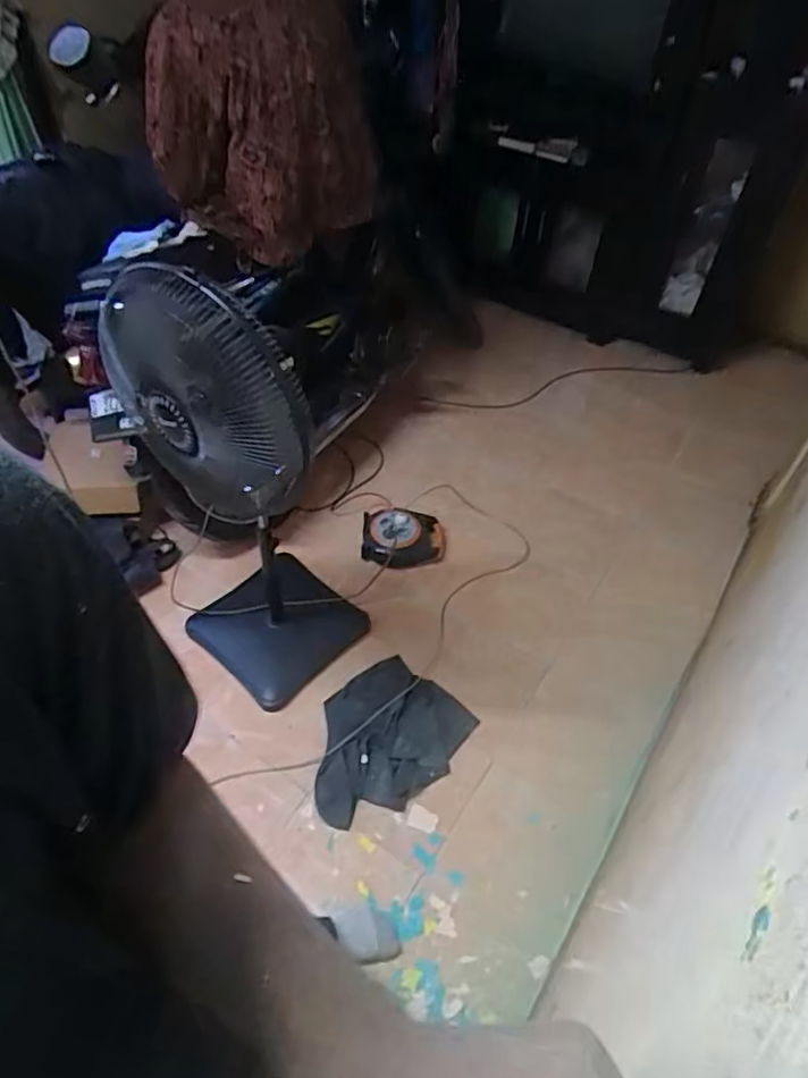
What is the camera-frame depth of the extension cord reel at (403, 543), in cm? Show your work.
Opposite edges: (362, 540), (446, 540)
Physical span across the line of sight ≈ 24.5 cm
Apparent span = 446 - 362 = 84 px
Focal length ≈ 680 px
Depth = focal length · physical span / apparent span = 680 · 24.5 / 84 = 198.3 cm
